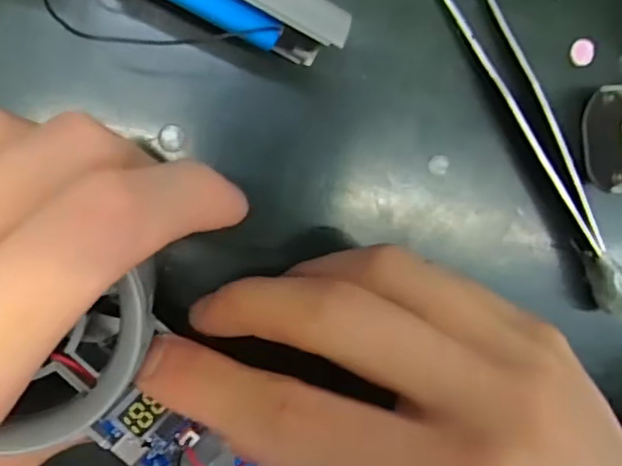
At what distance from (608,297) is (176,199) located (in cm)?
15.2

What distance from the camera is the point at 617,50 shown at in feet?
0.639

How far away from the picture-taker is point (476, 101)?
187 millimetres

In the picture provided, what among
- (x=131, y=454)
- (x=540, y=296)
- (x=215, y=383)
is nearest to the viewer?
(x=215, y=383)

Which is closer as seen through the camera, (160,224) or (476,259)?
(160,224)

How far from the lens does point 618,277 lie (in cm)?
18.7

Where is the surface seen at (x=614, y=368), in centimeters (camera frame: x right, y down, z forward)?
(10.9, 4.9, 21.2)

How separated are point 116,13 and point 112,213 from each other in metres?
0.101

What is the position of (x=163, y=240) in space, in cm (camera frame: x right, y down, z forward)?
(-2.7, 0.1, 10.3)

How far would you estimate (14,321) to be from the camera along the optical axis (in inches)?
3.58

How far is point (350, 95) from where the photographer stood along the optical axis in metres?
0.190

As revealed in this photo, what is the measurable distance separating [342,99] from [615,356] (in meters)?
0.134

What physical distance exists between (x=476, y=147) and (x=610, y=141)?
39 millimetres

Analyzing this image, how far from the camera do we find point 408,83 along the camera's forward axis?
188mm

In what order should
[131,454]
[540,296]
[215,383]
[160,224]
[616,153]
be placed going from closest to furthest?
[160,224] → [215,383] → [131,454] → [616,153] → [540,296]

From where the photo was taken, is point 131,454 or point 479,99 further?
point 479,99

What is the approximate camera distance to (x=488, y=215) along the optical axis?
0.194 meters

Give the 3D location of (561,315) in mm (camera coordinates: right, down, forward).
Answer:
(89, 30, 210)

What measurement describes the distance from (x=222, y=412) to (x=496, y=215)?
0.379 feet

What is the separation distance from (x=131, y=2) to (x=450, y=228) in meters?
0.122

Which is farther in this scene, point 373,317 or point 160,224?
point 373,317

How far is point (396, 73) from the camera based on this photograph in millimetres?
187

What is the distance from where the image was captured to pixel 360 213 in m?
0.202
